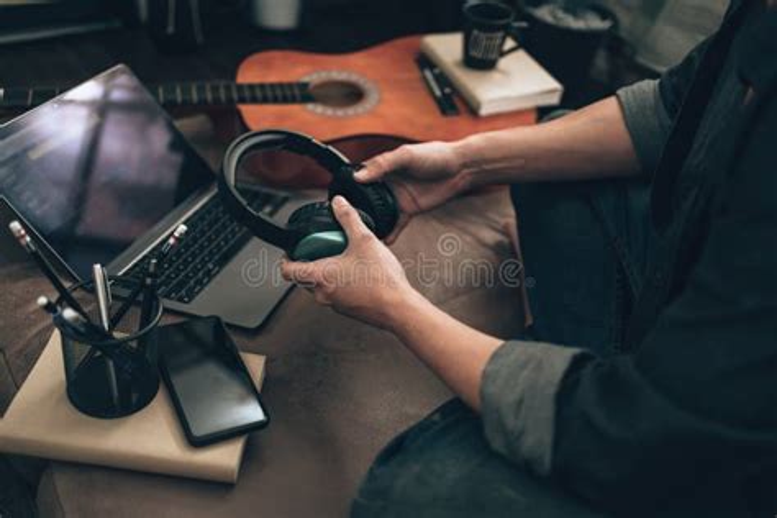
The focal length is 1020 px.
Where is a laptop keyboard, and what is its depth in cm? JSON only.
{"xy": [204, 248], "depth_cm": 115.1}
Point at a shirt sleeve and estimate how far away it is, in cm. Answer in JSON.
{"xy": [658, 107], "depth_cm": 114.7}
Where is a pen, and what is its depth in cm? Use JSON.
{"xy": [105, 323], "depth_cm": 92.1}
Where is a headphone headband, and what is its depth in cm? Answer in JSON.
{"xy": [263, 145], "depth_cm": 102.7}
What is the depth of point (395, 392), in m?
1.069
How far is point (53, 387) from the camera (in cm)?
96.7
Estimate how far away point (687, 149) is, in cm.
100.8
